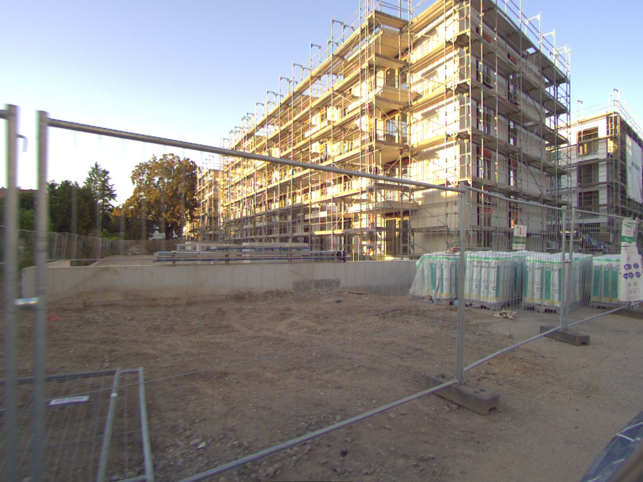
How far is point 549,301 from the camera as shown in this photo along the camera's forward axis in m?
8.61

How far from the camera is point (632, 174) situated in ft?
129

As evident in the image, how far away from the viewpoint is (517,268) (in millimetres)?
9366

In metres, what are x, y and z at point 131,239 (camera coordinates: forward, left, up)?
(60.98, 29.47, 0.22)

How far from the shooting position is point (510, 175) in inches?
881

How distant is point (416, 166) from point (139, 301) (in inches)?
638

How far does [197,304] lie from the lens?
29.9ft

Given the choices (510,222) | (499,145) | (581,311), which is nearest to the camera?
(581,311)

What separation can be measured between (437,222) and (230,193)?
36941 mm

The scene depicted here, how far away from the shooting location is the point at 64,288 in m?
8.27

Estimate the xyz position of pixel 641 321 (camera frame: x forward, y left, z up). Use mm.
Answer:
(7597, -5925, -1440)

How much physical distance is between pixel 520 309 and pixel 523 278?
1363 millimetres

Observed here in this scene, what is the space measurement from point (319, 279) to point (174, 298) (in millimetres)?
3794

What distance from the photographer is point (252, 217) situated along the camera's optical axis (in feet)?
129

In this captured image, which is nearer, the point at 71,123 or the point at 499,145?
the point at 71,123

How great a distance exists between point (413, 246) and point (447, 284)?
38.0ft

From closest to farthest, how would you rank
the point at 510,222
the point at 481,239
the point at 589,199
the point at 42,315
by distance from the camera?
1. the point at 42,315
2. the point at 481,239
3. the point at 510,222
4. the point at 589,199

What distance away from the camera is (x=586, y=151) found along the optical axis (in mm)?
39234

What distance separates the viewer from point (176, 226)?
214 feet

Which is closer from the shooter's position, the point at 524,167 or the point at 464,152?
the point at 464,152

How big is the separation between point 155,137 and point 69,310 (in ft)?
25.8

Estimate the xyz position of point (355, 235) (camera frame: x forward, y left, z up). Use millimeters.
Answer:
(23711, -1988, 277)

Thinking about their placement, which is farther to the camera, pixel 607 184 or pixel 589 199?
pixel 589 199
